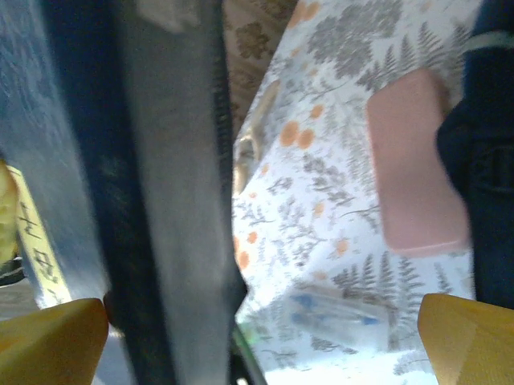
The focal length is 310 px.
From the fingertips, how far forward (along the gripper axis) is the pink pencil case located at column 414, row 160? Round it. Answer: 7in.
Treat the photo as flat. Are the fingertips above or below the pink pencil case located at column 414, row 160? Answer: Below.
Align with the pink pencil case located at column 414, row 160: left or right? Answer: Right.
